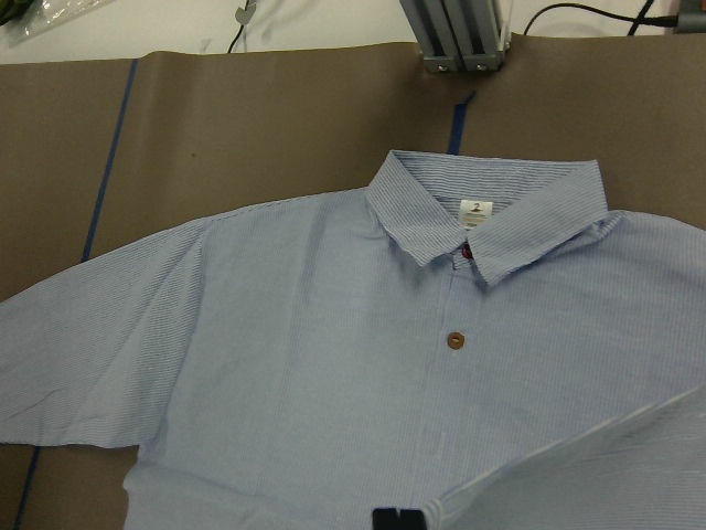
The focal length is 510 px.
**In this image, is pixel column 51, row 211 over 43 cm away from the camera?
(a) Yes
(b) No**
a

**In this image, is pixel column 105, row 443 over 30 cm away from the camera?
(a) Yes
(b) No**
a

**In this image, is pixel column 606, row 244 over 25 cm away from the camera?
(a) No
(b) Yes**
b

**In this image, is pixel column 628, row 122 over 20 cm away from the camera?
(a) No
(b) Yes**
b

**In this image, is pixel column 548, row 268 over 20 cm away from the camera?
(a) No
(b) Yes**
b

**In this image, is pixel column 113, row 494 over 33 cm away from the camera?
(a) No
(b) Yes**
b

